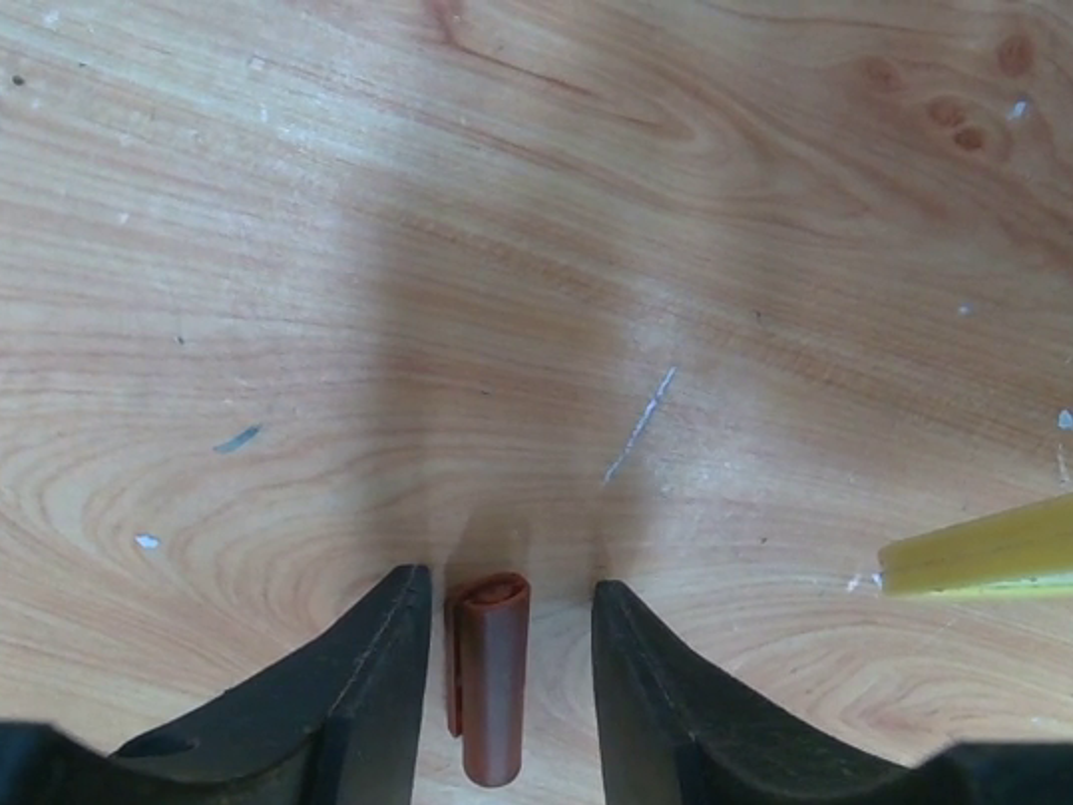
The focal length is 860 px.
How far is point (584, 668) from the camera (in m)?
0.159
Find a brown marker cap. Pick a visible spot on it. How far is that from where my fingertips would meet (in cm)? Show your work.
Where the fingertips would meet: at (506, 594), depth ≈ 14.9 cm
Brown marker cap: at (486, 608), depth ≈ 14.2 cm
Ahead = object depth - fingertip depth = 14.2 - 14.9 = -0.7 cm
Right of the fingertips ≈ -0.3 cm
Down from the fingertips ≈ 0.1 cm
Distance = sqrt(ahead^2 + right^2 + down^2) = sqrt((-0.7)^2 + (-0.3)^2 + 0.1^2) = 0.8 cm
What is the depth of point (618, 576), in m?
0.151
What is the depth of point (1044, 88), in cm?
11.8
